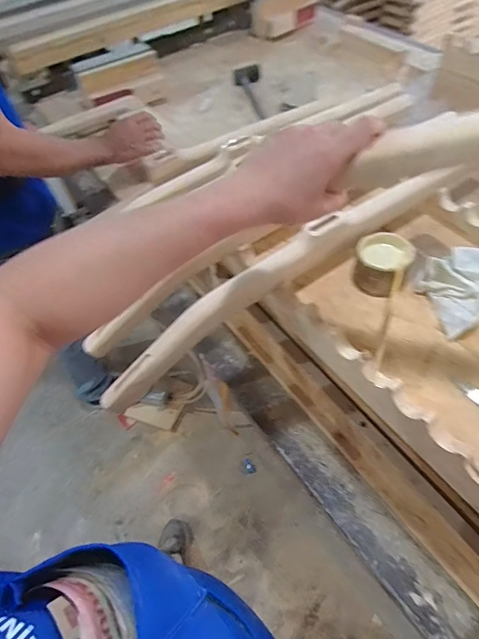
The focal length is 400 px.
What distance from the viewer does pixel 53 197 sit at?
3.317 ft

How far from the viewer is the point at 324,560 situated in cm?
118.4

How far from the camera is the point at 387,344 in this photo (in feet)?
1.771

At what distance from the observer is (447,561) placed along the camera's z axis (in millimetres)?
538

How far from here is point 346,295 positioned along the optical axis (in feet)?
2.002

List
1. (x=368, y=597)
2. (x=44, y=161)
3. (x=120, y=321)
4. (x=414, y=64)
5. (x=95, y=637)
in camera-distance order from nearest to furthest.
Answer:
1. (x=95, y=637)
2. (x=120, y=321)
3. (x=44, y=161)
4. (x=368, y=597)
5. (x=414, y=64)

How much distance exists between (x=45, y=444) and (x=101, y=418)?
209 millimetres

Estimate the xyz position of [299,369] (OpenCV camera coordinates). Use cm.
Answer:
(10.2, 8.8, 68.2)

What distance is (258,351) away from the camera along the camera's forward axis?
75.9 cm

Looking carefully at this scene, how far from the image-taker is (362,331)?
558mm

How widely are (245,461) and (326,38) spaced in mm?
1583

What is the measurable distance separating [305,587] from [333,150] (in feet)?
4.077

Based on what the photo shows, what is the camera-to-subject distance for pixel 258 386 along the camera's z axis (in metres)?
0.728

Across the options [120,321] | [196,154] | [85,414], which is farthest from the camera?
[85,414]

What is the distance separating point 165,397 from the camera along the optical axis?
1485 millimetres

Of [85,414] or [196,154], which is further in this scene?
[85,414]

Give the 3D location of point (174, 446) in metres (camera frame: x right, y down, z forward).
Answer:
(-0.234, 0.459, 1.423)

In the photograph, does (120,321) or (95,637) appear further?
(120,321)

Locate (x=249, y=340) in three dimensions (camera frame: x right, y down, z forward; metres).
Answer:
(0.019, 0.044, 0.779)

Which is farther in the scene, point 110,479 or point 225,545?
point 110,479

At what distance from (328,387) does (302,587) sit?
0.862 metres

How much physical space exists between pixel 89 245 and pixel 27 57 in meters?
1.539

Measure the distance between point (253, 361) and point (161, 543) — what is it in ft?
2.539
